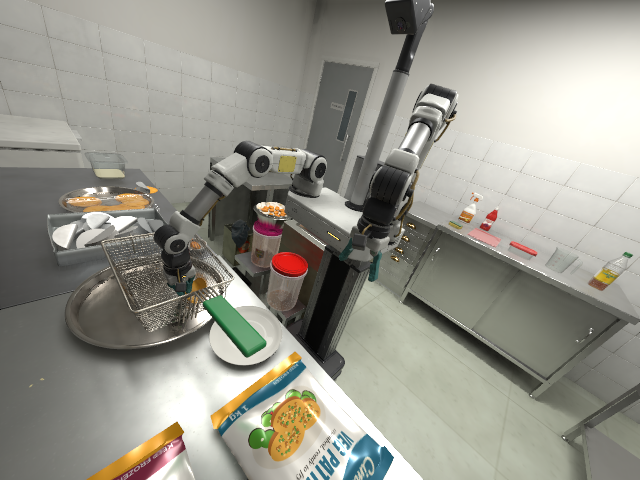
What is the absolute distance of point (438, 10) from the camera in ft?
7.176

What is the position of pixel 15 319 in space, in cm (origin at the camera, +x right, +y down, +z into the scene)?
(-73.4, 19.2, 57.8)

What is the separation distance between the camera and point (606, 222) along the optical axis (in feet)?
5.781

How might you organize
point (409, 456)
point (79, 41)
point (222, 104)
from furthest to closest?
point (222, 104) → point (79, 41) → point (409, 456)

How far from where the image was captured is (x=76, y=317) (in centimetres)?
61.0

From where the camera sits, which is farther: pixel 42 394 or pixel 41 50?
pixel 41 50

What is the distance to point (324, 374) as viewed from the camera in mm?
652

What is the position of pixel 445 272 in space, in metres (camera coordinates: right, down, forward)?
(1.077, 0.279, 2.057)

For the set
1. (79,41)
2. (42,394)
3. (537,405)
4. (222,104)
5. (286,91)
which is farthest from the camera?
(286,91)

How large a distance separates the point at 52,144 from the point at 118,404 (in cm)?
198.7

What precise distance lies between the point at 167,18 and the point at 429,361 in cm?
370.7

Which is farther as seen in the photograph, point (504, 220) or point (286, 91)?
point (286, 91)

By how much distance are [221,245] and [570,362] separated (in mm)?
2959

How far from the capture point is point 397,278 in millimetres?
2396

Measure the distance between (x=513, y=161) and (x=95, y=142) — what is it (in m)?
3.755

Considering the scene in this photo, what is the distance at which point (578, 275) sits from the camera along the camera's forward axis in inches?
68.29

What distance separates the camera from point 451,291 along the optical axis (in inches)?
80.90

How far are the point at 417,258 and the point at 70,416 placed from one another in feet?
7.344

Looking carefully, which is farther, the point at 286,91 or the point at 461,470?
the point at 286,91

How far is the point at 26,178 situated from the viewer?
1110mm

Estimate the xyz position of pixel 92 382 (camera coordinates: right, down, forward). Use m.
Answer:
(-0.483, 0.302, 0.509)

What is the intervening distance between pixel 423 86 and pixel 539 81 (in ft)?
2.981

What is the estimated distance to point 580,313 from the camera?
155.8 cm
